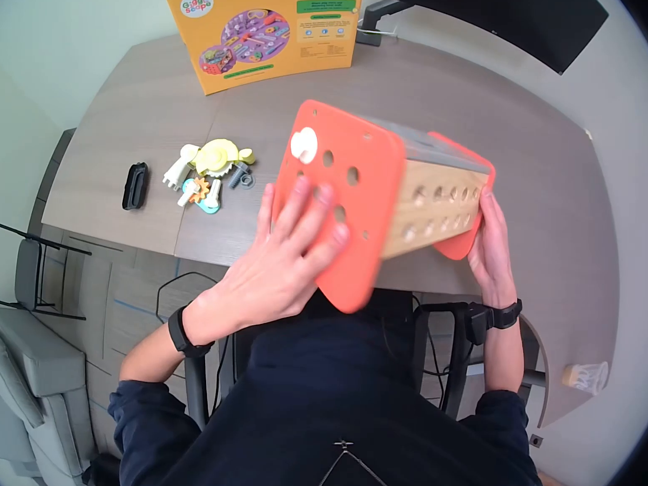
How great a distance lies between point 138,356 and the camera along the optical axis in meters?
0.253

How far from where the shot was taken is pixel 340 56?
53.0cm

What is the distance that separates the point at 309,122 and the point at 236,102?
42.1 cm

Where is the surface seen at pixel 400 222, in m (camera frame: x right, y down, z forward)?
(0.064, -0.016, 0.208)

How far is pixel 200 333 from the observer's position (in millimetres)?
259

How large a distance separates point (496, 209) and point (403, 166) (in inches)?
9.08

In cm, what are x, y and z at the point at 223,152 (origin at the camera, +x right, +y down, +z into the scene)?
(-19.5, -17.7, 45.5)

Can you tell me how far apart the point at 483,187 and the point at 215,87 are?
61.7 cm

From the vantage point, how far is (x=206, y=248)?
45.7 cm

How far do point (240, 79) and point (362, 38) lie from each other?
0.424m

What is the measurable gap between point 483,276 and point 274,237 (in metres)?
0.299

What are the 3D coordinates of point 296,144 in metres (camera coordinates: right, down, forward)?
(-0.025, -0.095, 0.235)

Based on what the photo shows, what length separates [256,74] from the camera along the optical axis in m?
0.522

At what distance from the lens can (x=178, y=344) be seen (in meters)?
0.253

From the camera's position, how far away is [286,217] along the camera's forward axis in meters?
0.245

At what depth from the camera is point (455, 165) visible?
0.776 ft

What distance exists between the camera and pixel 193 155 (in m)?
0.451
